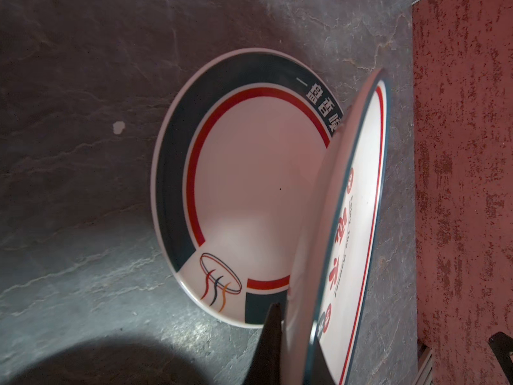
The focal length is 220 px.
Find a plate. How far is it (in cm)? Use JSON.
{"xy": [254, 115], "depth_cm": 16.9}
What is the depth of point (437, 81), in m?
0.440
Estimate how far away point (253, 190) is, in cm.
17.2
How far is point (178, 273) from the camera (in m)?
0.121
